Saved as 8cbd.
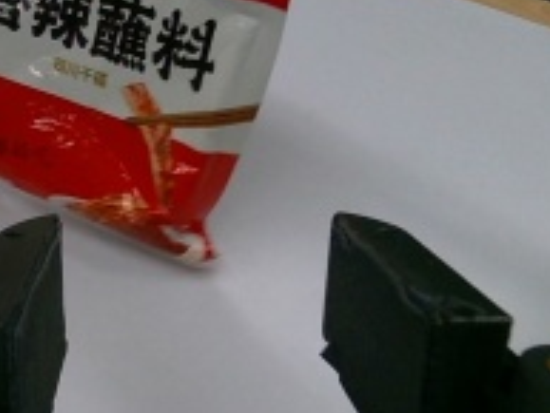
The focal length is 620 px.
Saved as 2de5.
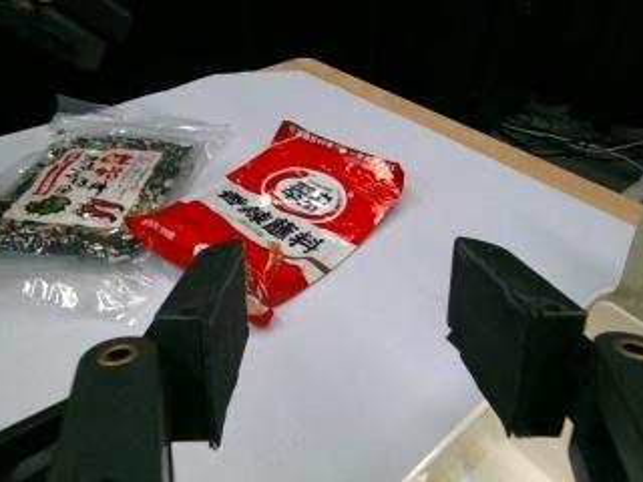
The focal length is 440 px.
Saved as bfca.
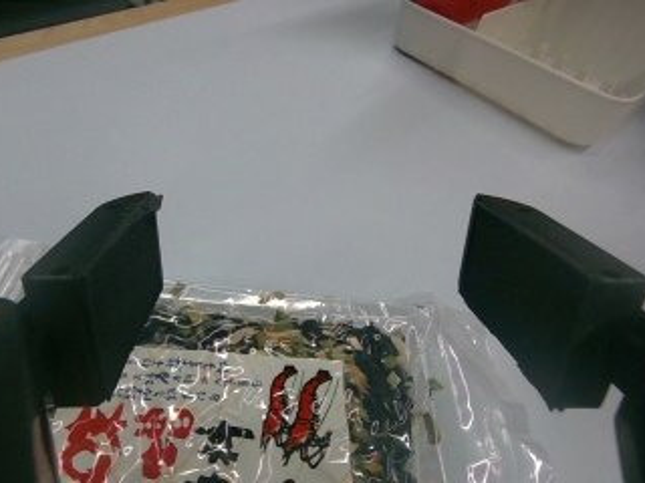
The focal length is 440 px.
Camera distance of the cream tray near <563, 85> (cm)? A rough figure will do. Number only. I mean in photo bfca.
36

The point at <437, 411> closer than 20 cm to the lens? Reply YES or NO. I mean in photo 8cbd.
YES

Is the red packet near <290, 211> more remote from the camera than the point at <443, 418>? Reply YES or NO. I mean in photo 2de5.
YES

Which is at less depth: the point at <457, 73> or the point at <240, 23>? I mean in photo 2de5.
point at <240, 23>

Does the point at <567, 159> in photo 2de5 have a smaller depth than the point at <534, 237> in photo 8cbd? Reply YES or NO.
NO

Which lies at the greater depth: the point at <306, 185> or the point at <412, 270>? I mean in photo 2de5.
point at <306, 185>

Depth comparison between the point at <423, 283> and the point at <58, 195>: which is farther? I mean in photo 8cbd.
point at <58, 195>

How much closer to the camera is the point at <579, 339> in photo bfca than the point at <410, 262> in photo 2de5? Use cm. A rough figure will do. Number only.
27

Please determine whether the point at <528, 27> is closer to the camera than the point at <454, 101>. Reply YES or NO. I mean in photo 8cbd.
NO

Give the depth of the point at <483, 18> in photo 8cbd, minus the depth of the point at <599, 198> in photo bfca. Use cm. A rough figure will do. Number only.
10

